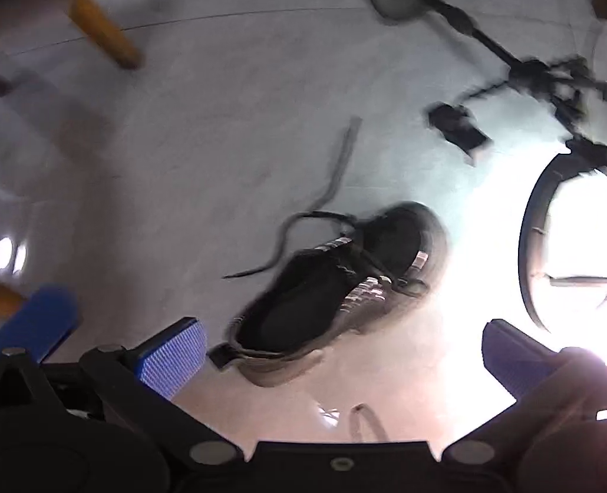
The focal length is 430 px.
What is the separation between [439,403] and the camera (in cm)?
41.1

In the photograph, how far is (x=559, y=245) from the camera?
0.420 metres

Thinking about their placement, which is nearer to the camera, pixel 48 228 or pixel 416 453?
pixel 416 453

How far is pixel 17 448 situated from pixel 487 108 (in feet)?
1.765

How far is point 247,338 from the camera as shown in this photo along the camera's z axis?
0.392 meters

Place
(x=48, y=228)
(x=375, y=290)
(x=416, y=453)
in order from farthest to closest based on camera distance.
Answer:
(x=48, y=228) → (x=375, y=290) → (x=416, y=453)

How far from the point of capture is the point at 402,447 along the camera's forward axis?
61mm

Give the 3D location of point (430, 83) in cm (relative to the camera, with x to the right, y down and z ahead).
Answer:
(15.5, -20.2, 50.3)

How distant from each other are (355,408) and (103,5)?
0.818 metres

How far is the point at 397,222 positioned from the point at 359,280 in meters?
0.077

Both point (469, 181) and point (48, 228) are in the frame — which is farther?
point (48, 228)

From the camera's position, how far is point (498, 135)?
46.7 centimetres

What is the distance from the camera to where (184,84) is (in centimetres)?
58.7

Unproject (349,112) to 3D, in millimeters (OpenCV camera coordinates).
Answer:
(54, -162, 516)

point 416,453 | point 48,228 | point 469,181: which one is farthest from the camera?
point 48,228

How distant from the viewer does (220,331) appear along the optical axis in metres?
0.482

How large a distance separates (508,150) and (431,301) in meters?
0.198

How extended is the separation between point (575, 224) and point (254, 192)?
0.372 metres

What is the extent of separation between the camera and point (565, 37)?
478 millimetres

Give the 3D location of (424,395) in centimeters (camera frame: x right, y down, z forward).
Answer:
(11.9, 15.2, 41.7)

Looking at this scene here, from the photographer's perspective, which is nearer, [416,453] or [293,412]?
[416,453]

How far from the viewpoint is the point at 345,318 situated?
385 mm

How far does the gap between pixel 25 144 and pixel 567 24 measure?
88.6 cm
